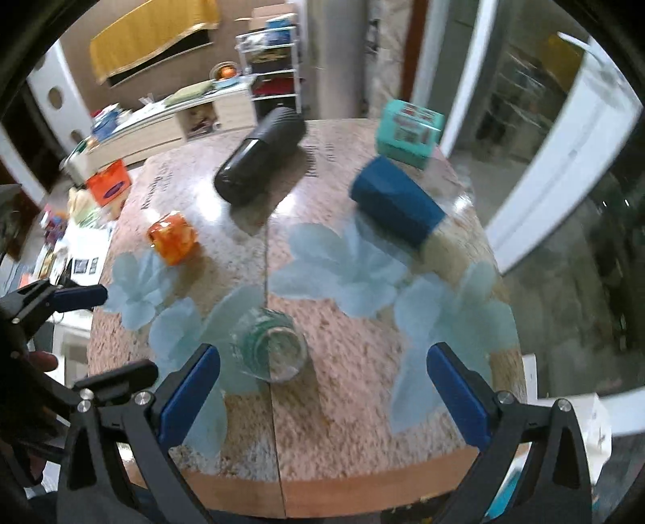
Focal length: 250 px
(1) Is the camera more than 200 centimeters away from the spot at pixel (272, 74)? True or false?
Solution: false
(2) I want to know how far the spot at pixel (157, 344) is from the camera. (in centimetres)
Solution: approx. 26.2 centimeters
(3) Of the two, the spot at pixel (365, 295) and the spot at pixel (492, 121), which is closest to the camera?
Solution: the spot at pixel (365, 295)
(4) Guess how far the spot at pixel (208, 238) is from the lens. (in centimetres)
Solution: approx. 32.8 centimeters
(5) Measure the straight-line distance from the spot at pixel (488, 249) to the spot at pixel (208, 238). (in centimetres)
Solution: approx. 41.6 centimeters
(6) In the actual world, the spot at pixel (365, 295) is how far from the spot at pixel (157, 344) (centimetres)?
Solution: approx. 27.9 centimeters
